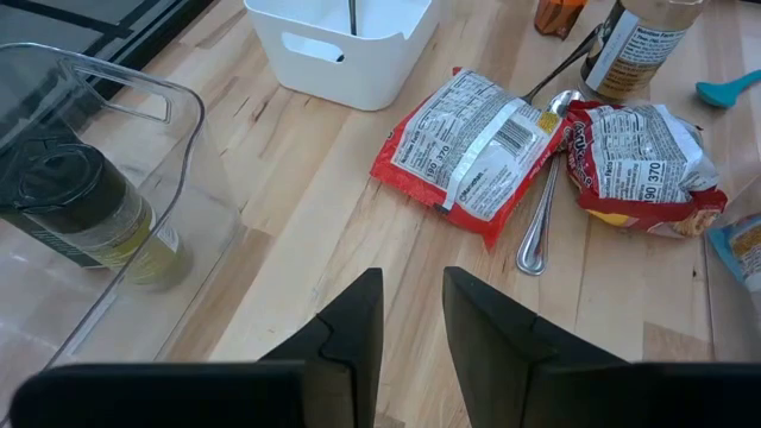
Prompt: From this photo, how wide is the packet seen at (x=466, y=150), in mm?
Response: 104

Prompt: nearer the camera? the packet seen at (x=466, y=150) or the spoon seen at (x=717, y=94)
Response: packet

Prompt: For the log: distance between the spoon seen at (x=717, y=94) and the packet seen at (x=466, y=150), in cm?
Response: 27

